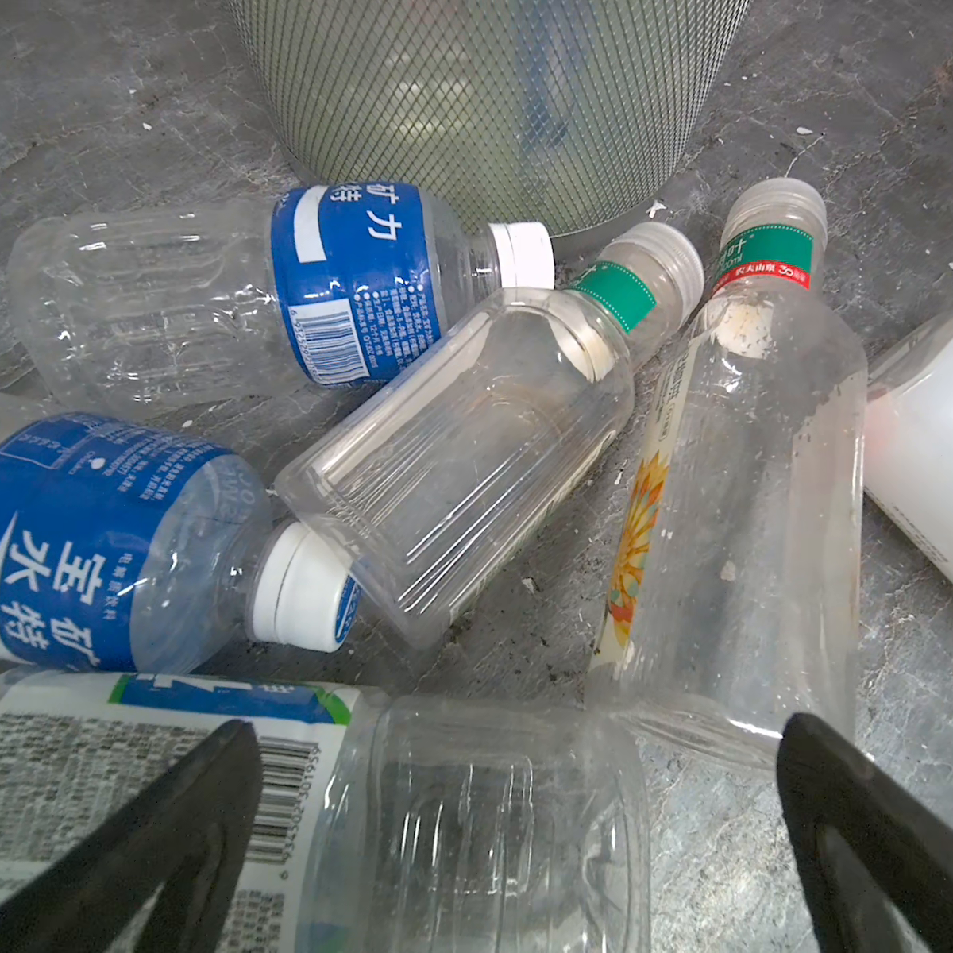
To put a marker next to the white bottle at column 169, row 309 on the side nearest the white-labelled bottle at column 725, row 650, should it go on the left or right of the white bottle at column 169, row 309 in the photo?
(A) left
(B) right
(B)
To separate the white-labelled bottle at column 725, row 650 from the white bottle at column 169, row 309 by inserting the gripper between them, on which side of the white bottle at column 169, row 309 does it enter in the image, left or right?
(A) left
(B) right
(B)
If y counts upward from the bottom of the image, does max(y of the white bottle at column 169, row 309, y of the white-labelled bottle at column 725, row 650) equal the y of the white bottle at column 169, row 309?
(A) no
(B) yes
(B)
